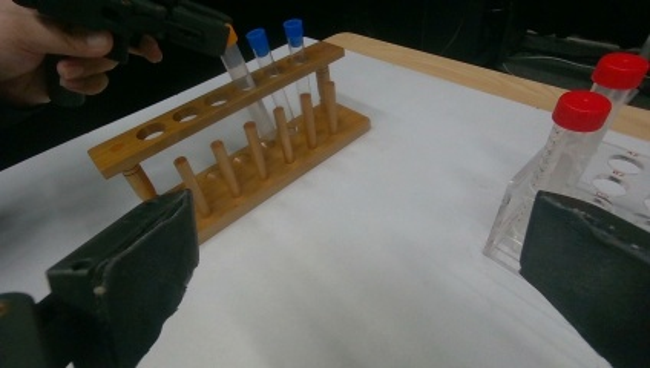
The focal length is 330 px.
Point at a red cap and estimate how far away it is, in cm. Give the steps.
Position in the image: (583, 106)
Edges: (572, 130), (590, 93)
Apparent size = √((590 - 572)² + (130 - 93)²) = 41 px
Actual size ≈ 2.0 cm
Depth = focal length × actual size / apparent size = 330 × 2.0 / 41 = 16.1 cm
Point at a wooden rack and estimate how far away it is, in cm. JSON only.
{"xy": [249, 174], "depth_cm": 31.5}
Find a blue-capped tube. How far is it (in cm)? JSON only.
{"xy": [256, 36], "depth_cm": 28.1}
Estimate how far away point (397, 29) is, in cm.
146.7
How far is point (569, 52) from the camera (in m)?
1.689
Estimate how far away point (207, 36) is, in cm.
24.1
